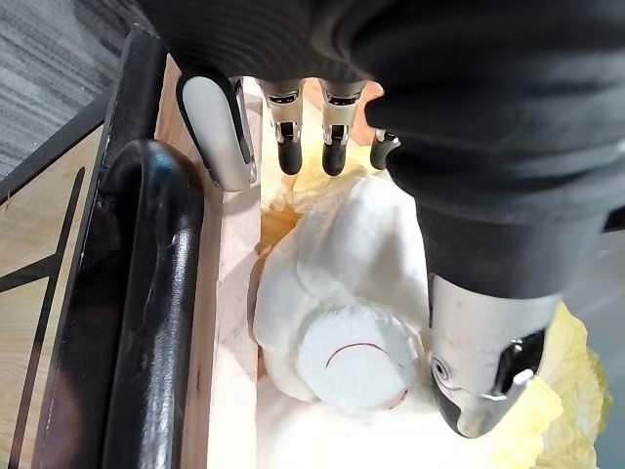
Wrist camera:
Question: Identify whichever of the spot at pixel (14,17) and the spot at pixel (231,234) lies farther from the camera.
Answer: the spot at pixel (14,17)

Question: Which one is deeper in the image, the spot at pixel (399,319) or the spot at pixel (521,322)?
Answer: the spot at pixel (399,319)

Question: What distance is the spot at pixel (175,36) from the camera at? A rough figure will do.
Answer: 3 inches

